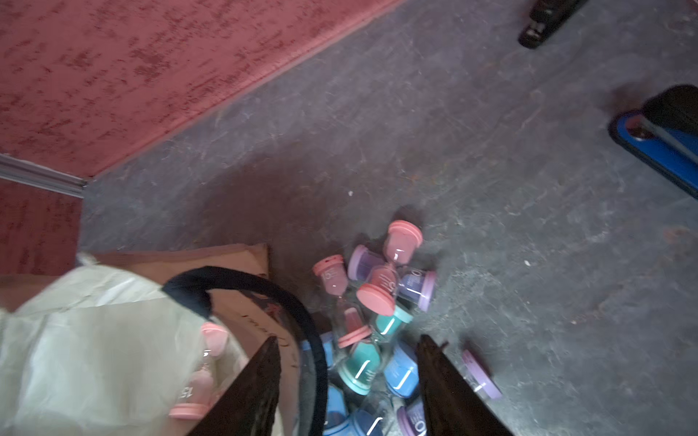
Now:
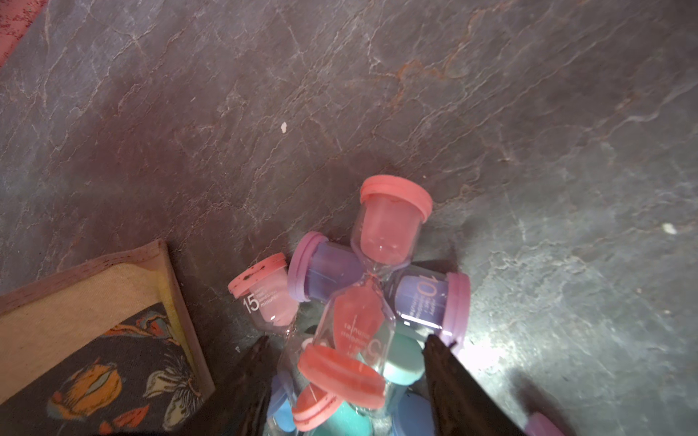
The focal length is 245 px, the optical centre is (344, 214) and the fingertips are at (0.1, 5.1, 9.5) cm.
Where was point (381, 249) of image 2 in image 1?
[396, 256]
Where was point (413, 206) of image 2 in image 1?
[413, 235]
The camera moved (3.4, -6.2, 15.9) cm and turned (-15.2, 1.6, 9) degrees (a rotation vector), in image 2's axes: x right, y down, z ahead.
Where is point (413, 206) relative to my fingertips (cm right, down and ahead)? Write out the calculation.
In image 1: (413, 235)
Lens distortion: small
Corrected for the turn = (413, 235) rotated by (15.2, -1.6, -9) degrees = (404, 159)
Disparity in y = 159 - 206 = -47 px
Pixels from centre = 159 - 214 = -55 px
Depth = (focal length × move down - pixels from centre × move ahead) / disparity = (245 × (-6.2) - (-55) × 15.9) / (-47) = (-1519 - (-874.5)) / (-47) = -644.5 / (-47) = 13.7 cm
Right of the camera = (x - centre x) × depth / focal length = (413 - 344) × 13.7 / 245 = 3.9 cm
Down from the camera = (y - centre y) × depth / focal length = (206 - 214) × 13.7 / 245 = -0.4 cm
Offset = (right, down, depth) - fingertips = (3.9, -0.4, 13.7) - (0.1, 5.1, 9.5) = (3.8, -5.5, 4.2) cm
Between the fingers? no
